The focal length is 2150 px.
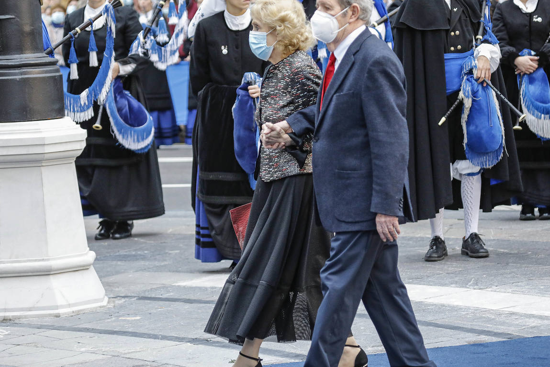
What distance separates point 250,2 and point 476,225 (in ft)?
8.05

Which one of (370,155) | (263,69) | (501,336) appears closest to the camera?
(370,155)

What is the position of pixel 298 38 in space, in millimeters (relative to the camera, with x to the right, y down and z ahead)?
(111, -688, 10185)

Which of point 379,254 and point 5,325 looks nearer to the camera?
point 379,254

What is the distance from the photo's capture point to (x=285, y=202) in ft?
31.9

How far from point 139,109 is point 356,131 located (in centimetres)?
983

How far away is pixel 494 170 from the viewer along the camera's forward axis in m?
16.1

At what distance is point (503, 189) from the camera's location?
54.4ft

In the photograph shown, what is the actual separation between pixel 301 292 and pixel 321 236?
0.92 feet

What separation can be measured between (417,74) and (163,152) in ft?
57.2

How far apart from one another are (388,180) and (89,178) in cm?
1057

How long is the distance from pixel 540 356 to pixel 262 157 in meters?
1.61

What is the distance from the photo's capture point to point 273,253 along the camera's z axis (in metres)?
9.56

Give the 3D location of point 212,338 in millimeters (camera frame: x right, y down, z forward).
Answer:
(-342, 846, 11752)

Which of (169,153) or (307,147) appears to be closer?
(307,147)

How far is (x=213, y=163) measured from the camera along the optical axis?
15373 millimetres

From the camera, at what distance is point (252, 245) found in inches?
384

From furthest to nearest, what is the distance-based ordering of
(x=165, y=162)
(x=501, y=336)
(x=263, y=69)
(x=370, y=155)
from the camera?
(x=165, y=162), (x=263, y=69), (x=501, y=336), (x=370, y=155)

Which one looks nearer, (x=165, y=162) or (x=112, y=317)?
(x=112, y=317)

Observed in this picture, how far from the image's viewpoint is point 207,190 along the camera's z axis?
608 inches

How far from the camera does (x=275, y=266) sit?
9513 millimetres

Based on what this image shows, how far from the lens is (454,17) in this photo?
617 inches

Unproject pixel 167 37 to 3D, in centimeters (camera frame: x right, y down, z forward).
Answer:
(-90, -122, 1794)
